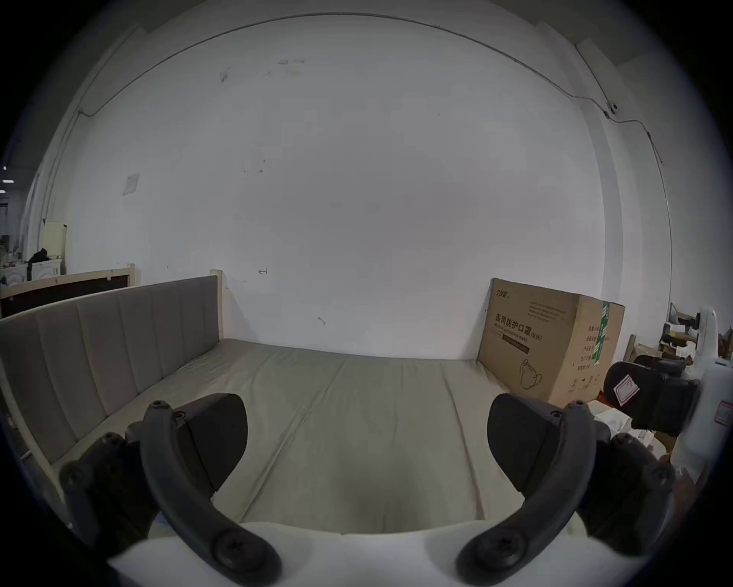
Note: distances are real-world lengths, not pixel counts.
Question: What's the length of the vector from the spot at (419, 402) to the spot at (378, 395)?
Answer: Approximately 15.5 centimetres.

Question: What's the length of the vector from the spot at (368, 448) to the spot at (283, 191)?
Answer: Approximately 115.6 centimetres.

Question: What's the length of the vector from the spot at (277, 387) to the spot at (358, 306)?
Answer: Approximately 56.3 centimetres.

